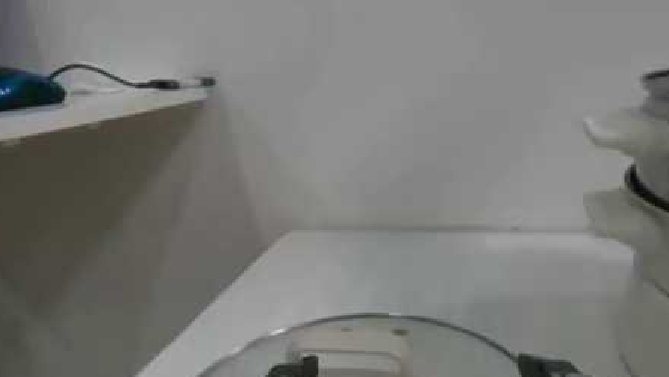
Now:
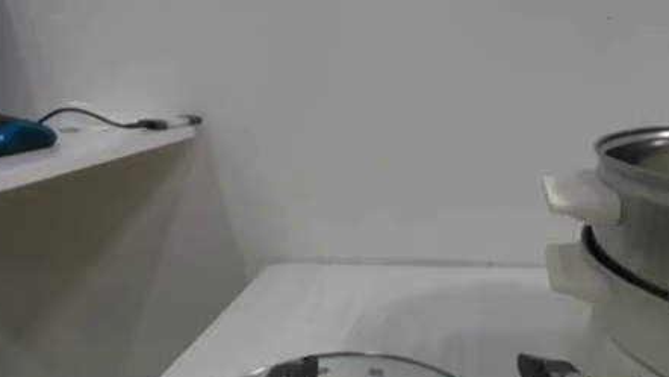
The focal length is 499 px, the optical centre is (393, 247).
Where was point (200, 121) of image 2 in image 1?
[213, 83]
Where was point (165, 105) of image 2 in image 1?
[179, 69]
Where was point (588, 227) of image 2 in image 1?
[631, 171]
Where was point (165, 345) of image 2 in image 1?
[182, 317]
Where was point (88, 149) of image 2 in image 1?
[98, 106]
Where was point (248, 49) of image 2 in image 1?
[262, 4]
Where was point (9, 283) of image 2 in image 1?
[26, 255]
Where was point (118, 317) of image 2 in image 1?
[135, 288]
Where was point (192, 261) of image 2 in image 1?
[208, 229]
